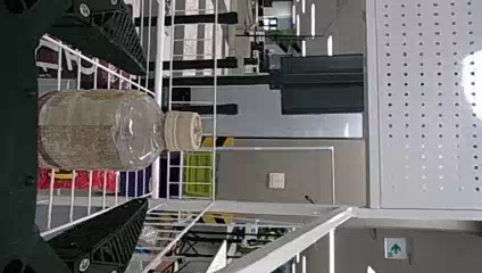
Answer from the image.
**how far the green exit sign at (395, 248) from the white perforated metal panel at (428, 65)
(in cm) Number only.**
293.4

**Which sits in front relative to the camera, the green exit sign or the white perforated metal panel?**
white perforated metal panel

